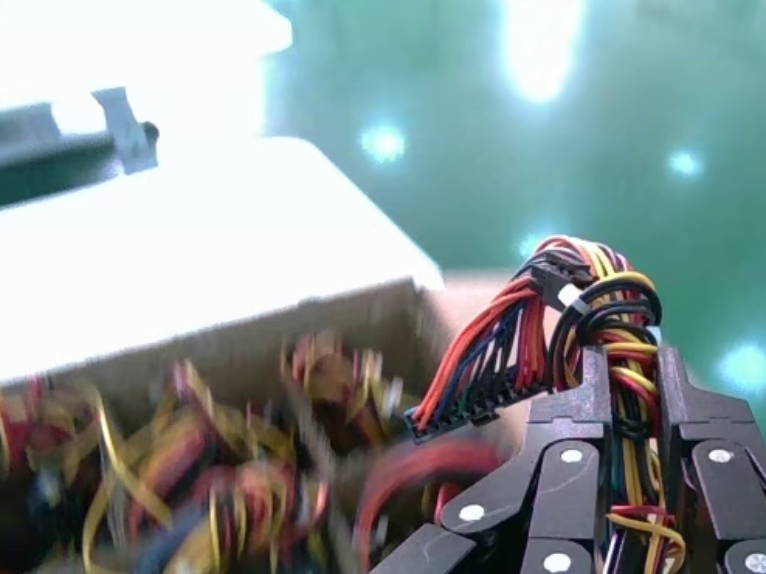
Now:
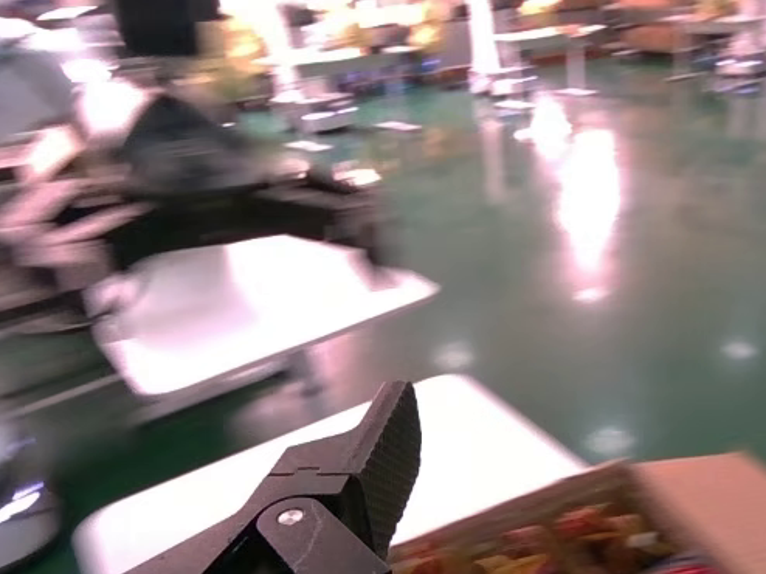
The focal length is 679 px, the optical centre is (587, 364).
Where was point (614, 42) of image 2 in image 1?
out of view
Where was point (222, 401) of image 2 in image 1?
[61, 159]
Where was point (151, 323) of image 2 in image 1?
out of view
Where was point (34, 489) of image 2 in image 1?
out of view
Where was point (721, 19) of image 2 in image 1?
out of view
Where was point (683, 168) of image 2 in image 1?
out of view
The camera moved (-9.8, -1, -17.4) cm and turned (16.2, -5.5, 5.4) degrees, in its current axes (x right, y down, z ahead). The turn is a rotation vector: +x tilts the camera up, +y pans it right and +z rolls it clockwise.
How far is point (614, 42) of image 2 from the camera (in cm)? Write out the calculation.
Match in image 1: out of view, so can't triangulate
Depth by eye ≈ 630.7 cm
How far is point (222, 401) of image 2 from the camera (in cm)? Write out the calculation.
Match in image 1: (61, 159)
Lens distortion: too large to triangulate
Depth by eye ≈ 220.6 cm
